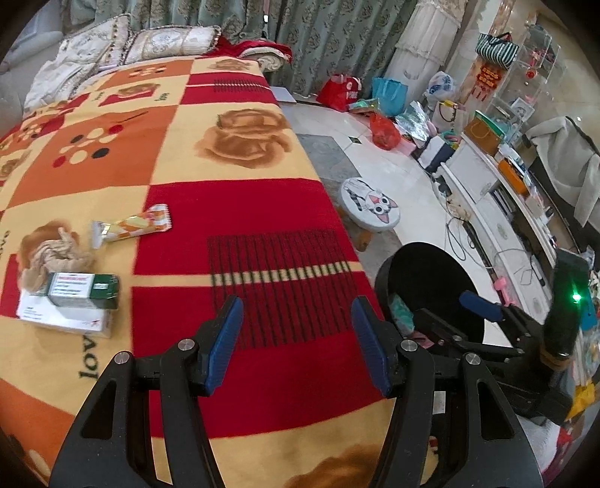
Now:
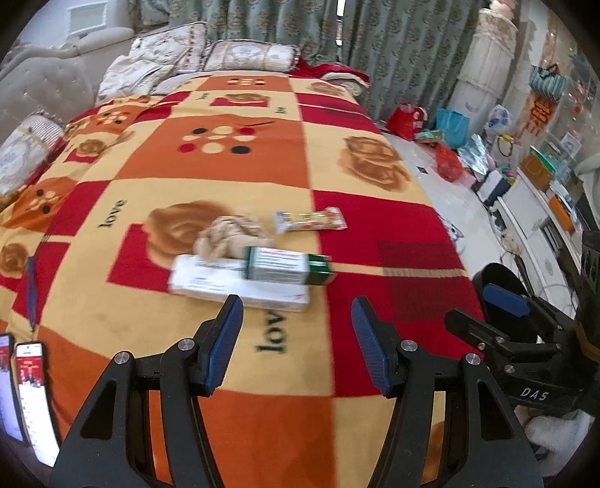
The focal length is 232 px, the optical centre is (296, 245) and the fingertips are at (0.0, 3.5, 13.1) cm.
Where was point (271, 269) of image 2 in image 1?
[62, 296]
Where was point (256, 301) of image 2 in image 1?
[66, 328]
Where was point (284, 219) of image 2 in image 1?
[102, 230]
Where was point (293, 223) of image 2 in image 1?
[108, 234]
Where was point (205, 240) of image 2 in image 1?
[32, 268]
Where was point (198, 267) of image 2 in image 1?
[31, 296]
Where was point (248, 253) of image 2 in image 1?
[51, 280]
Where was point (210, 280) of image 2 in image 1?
[35, 309]
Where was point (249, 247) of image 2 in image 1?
[53, 273]
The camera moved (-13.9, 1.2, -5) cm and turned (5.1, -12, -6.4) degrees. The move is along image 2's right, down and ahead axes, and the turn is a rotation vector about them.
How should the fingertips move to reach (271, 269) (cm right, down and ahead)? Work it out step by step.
In image 1: (62, 296)
Lens distortion: too large to triangulate
Depth by eye ≈ 18.8 cm
Right of the camera = (x − centre x) × depth / focal length = (271 − 296) × 18.8 / 232 = -2.0 cm
Down from the camera = (y − centre y) × depth / focal length = (269 − 245) × 18.8 / 232 = 1.9 cm
Offset = (right, down, depth) − fingertips = (-2.0, 1.9, 18.8) − (0.0, 3.5, 13.1) = (-2.0, -1.6, 5.7) cm
Between the fingers? no
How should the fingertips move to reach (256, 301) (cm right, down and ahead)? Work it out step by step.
In image 1: (66, 328)
Lens distortion: too large to triangulate
Depth by eye ≈ 19.1 cm
Right of the camera = (x − centre x) × depth / focal length = (256 − 296) × 19.1 / 232 = -3.3 cm
Down from the camera = (y − centre y) × depth / focal length = (301 − 245) × 19.1 / 232 = 4.6 cm
Offset = (right, down, depth) − fingertips = (-3.3, 4.6, 19.1) − (0.0, 3.5, 13.1) = (-3.3, 1.1, 6.0) cm
Between the fingers? no
